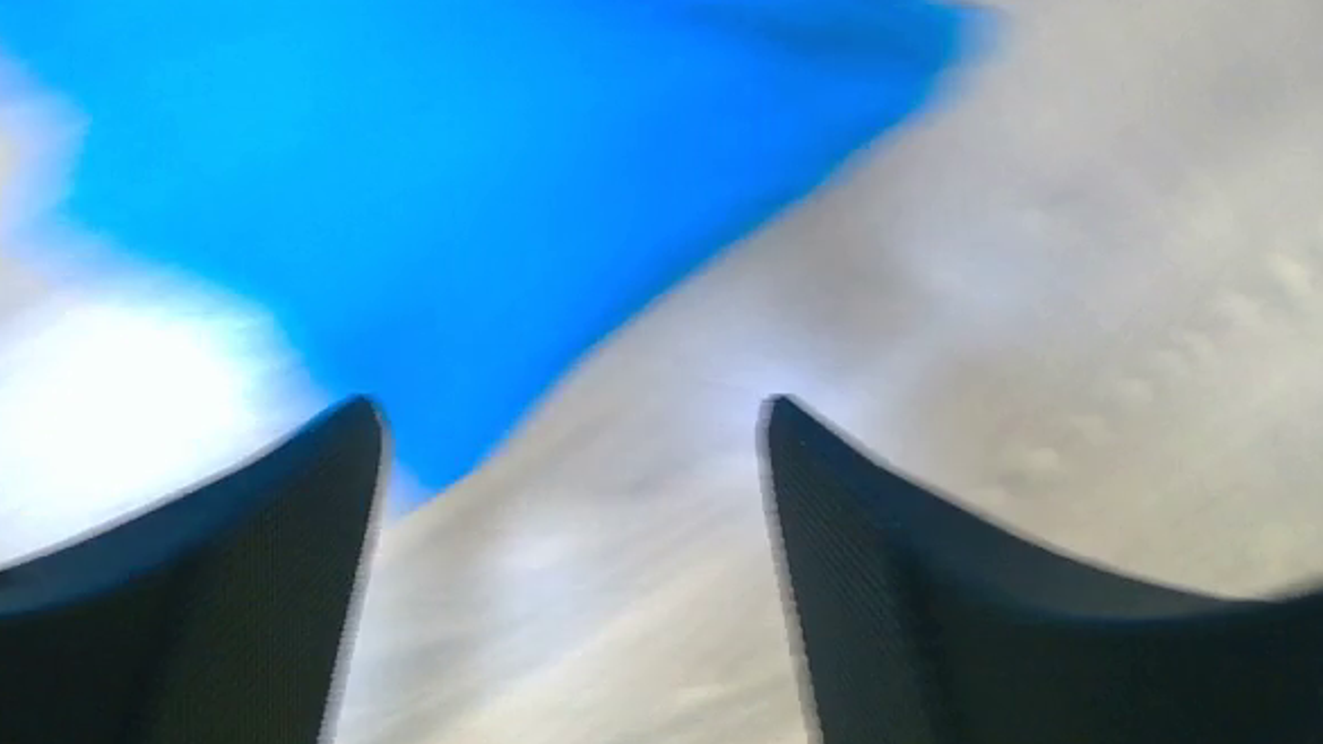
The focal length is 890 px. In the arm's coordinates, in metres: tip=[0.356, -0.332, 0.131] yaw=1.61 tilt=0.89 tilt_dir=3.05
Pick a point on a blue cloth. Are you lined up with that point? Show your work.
Blue cloth: pixel (446, 118)
Going straight down, the gripper lands at: (530, 358)
Offset right in the picture ≈ -0.023 m
Offset up in the picture ≈ 0.069 m
Picture right, in the arm's axes = (cos(yaw), sin(yaw)) = (cos(1.61), sin(1.61)) = (-0.039, 0.999)
Picture up, in the arm's axes = (-sin(yaw), cos(yaw)) = (-0.999, -0.039)
Move = offset right × picture right + offset up × picture up = -0.023 × (-0.039, 0.999) + 0.069 × (-0.999, -0.039) = (-0.068, -0.026) m
Target = tip + move = (0.356, -0.332) + (-0.068, -0.026) = (0.288, -0.358) m
Length of the move = √((-0.068)² + (-0.026)²) = 0.073 m
Lined up (within 0.02 m)? 0.073 ≥ 0.02, so no
